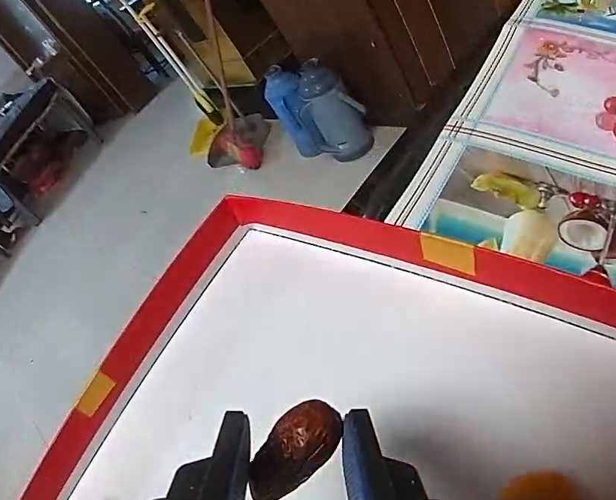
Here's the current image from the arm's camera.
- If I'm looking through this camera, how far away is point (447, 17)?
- 126 cm.
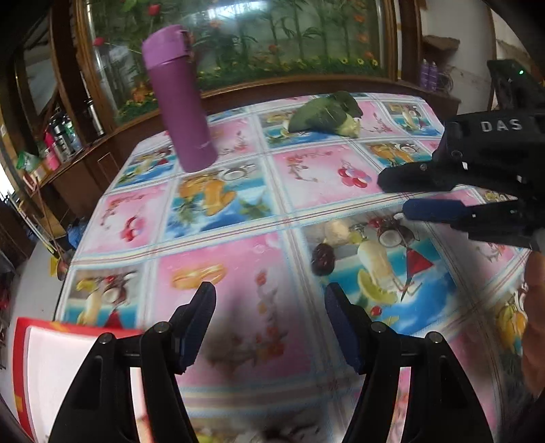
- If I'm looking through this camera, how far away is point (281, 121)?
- 37 cm.
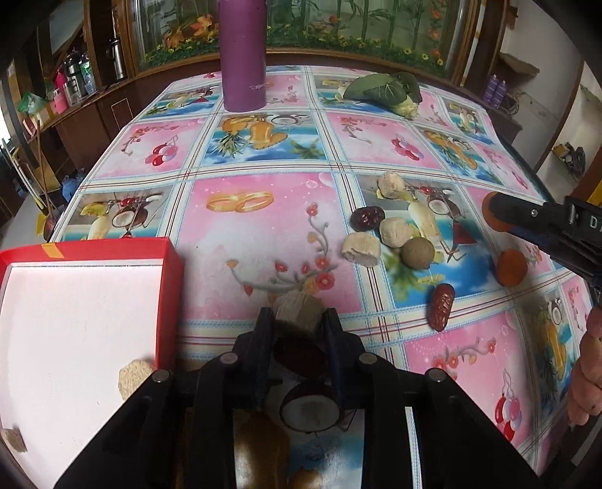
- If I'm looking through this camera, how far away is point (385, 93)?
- 29 cm.
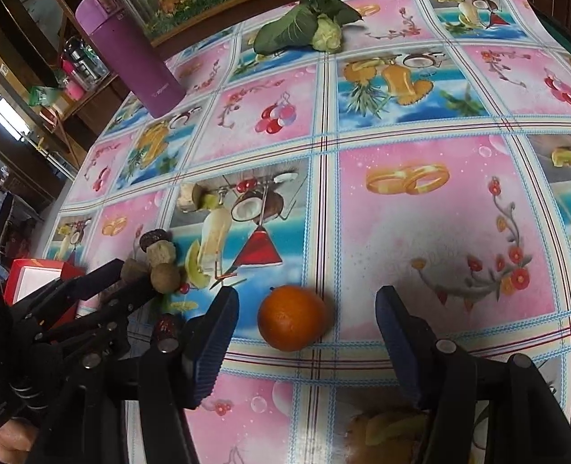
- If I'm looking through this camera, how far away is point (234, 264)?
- 18 cm.
